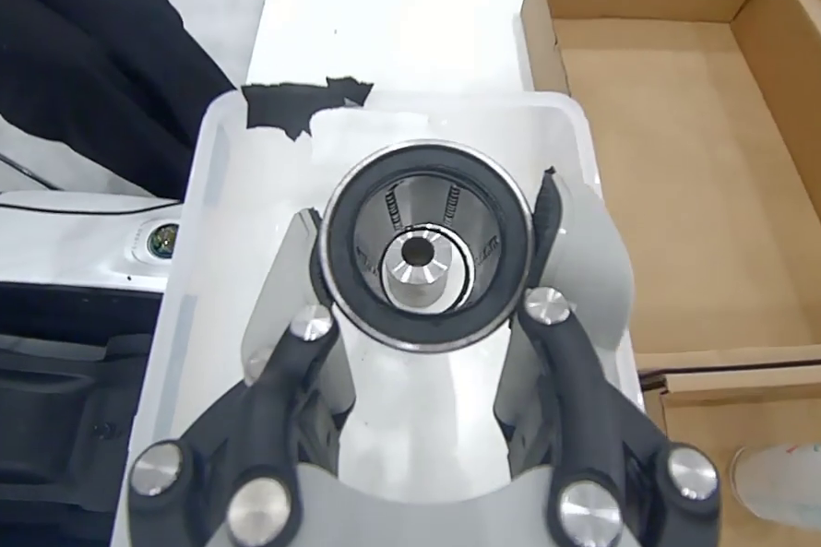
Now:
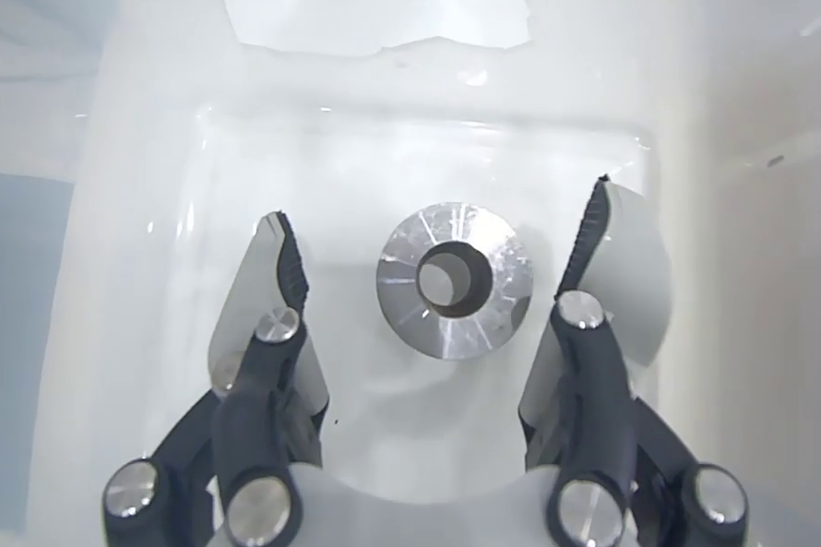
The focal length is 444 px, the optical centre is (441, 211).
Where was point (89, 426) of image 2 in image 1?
[216, 374]
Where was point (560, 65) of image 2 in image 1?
hidden
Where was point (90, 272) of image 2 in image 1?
[221, 287]
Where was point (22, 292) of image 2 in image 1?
hidden
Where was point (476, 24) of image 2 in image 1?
hidden
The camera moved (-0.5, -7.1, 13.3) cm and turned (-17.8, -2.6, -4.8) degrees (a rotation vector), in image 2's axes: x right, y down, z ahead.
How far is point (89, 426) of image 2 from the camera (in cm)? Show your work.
Match in image 1: (216, 374)
Lens distortion: too large to triangulate
Depth by eye ≈ 14.4 cm
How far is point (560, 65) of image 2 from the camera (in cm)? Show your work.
Match in image 1: hidden, so can't triangulate
Depth by eye ≈ 12.9 cm
